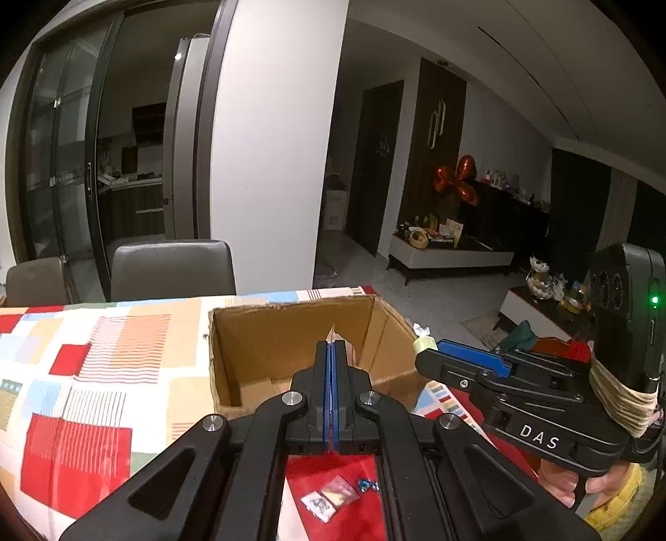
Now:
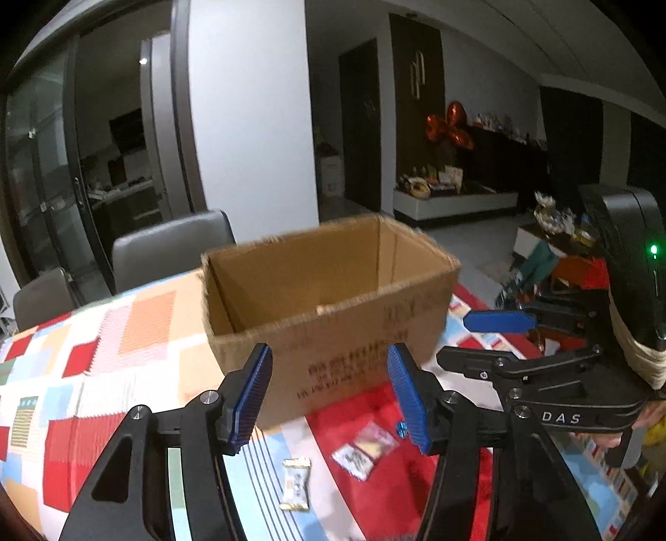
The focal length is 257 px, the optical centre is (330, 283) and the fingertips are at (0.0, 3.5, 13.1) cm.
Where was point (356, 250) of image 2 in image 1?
[348, 323]
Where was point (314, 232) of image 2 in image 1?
[313, 303]
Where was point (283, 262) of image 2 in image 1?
[282, 326]
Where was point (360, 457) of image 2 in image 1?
[324, 503]
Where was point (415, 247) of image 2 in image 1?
[401, 333]
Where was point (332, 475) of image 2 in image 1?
[299, 515]
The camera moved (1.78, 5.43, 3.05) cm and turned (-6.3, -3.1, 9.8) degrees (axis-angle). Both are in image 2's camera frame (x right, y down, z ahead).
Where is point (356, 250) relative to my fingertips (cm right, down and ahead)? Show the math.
Same point in image 1: (348, 323)
Lens distortion: small
Corrected for the turn = (348, 323) rotated by (6.3, 3.1, -9.8) degrees = (366, 290)
Disparity in y = 290 − 250 = 40 px
Pixels from centre = 290 − 283 = 7 px
Depth = (focal length × move down − pixels from centre × move ahead) ÷ disparity = (257 × 5.43 − 7 × 3.05) ÷ 40 = (1395.51 − 21.35) ÷ 40 = 1374.16 ÷ 40 = 34.4 cm
Right of the camera = (x − centre x) × depth ÷ focal length = (356 − 330) × 34.4 ÷ 257 = 3.5 cm
Down from the camera = (y − centre y) × depth ÷ focal length = (250 − 283) × 34.4 ÷ 257 = -4.4 cm
Offset = (right, down, depth) − fingertips = (3.5, -4.4, 34.4) − (0.0, 3.5, 13.1) = (3.5, -7.9, 21.3) cm
If I closed now, would that point be between the fingertips? no
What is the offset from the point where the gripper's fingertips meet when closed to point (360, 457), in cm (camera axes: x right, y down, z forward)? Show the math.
Same point in image 1: (324, 503)
Lens distortion: too large to triangulate
Depth ≈ 20.7 cm
Right of the camera ≈ 2.9 cm
Down from the camera ≈ 17.0 cm
Offset = (right, down, depth) − fingertips = (2.9, 17.0, 20.7) − (0.0, 3.5, 13.1) = (2.9, 13.5, 7.6) cm
If I closed now, would that point be between the fingertips? no
